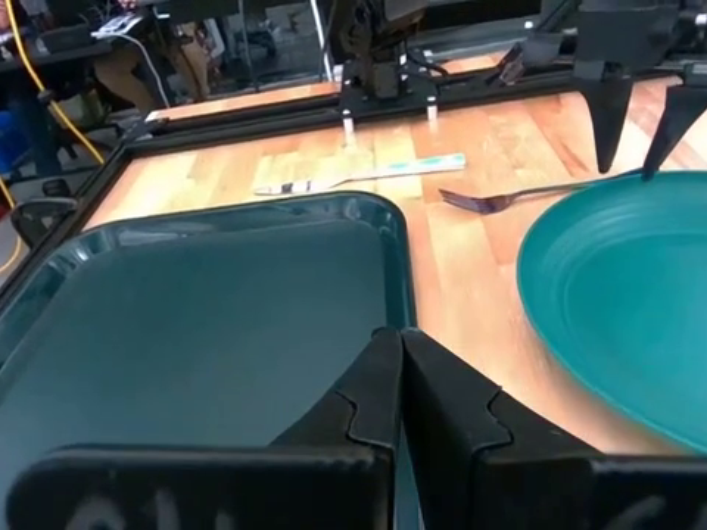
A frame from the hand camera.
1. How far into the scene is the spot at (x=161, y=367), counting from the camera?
about 14.0 in
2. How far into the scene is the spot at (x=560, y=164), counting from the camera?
about 19.3 in
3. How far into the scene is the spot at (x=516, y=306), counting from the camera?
about 13.9 in
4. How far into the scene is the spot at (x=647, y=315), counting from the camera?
about 12.8 in
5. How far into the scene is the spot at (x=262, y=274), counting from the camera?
about 16.6 in
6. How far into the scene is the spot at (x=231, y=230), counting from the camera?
about 18.8 in
